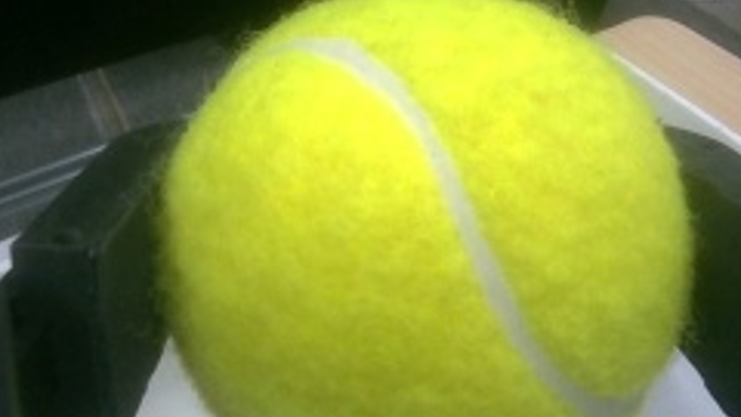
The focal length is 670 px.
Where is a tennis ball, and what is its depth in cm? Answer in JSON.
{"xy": [427, 251], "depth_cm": 6.3}
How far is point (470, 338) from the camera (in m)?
0.06
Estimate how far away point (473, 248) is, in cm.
6.3
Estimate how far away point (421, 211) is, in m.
0.06
